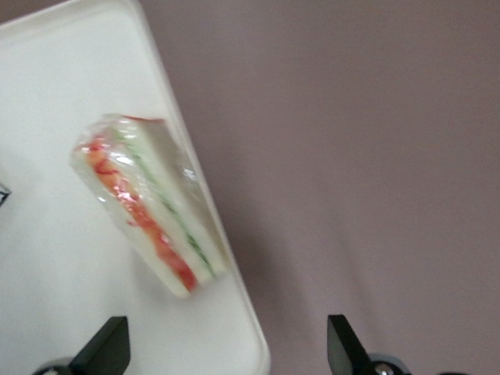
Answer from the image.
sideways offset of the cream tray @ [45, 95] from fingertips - Left by 0.185 m.
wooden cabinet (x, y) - Not in view.
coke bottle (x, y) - Coke bottle not found.
